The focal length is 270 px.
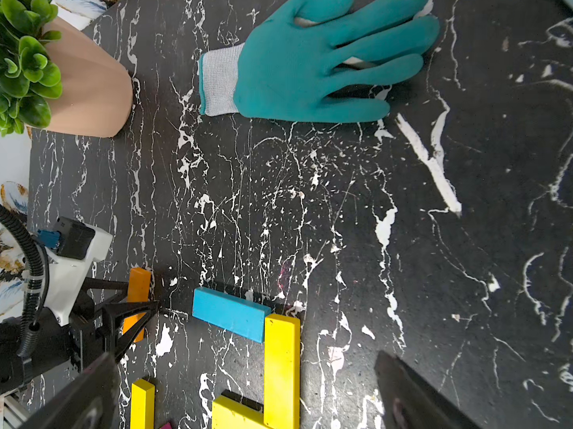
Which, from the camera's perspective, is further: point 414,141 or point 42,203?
point 42,203

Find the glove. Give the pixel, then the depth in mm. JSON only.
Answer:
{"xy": [311, 58], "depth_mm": 232}

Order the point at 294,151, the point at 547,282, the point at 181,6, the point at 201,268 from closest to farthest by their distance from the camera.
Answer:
the point at 547,282, the point at 294,151, the point at 201,268, the point at 181,6

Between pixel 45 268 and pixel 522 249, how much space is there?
352 millimetres

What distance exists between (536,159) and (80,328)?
373 mm

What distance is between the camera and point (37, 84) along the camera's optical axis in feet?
0.77

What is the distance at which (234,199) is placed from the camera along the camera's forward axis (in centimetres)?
28.8

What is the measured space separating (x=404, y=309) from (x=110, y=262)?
40.0 cm

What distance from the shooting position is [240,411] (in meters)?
0.26

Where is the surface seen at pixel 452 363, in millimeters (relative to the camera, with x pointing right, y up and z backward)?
(113, -97, -202)

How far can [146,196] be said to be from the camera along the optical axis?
35.2 centimetres

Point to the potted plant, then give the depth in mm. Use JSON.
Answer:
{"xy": [4, 54], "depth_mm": 222}

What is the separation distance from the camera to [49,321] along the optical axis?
21.4 centimetres

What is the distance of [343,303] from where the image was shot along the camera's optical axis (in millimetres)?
235

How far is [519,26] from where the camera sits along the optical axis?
7.76 inches

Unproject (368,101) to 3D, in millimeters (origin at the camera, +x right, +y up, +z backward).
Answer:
(61, 81, -216)

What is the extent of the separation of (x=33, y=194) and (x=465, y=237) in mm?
761

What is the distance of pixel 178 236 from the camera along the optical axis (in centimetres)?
32.2

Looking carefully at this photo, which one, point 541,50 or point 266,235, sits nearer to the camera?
point 541,50
